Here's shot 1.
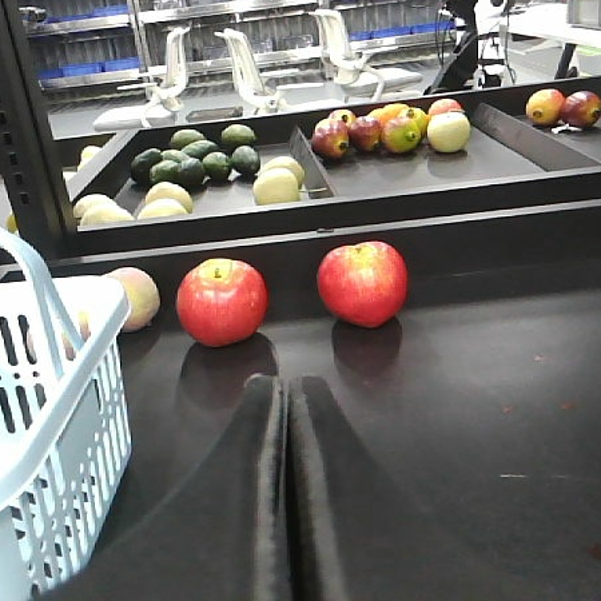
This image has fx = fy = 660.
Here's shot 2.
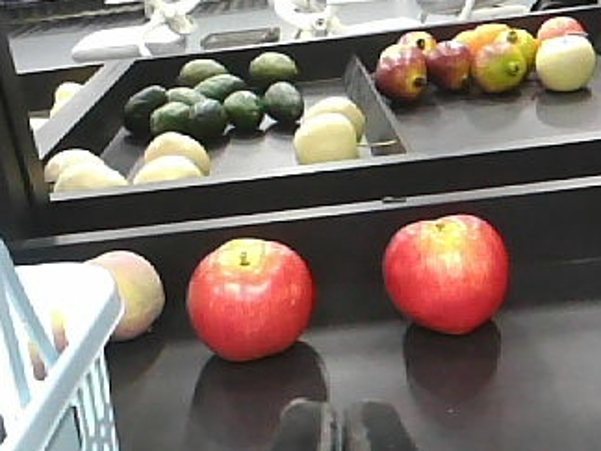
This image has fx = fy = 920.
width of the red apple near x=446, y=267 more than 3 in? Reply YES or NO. YES
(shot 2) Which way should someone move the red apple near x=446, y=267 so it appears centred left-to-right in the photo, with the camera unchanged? Left
